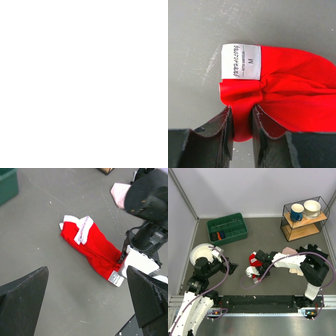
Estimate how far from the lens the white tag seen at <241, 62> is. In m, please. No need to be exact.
Roughly 0.13 m.
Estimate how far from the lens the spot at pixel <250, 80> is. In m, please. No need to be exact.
Roughly 0.13 m.
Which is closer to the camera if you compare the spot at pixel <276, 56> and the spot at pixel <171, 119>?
The spot at pixel <276, 56>.
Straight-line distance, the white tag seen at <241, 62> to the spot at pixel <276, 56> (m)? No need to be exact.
Roughly 0.03 m.
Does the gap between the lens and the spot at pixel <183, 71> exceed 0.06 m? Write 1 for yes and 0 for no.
1
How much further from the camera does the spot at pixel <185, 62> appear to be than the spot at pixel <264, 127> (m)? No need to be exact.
Roughly 0.06 m.
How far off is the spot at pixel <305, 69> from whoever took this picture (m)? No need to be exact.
Roughly 0.13 m.
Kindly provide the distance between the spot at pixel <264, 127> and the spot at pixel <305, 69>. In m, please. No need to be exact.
Roughly 0.08 m.
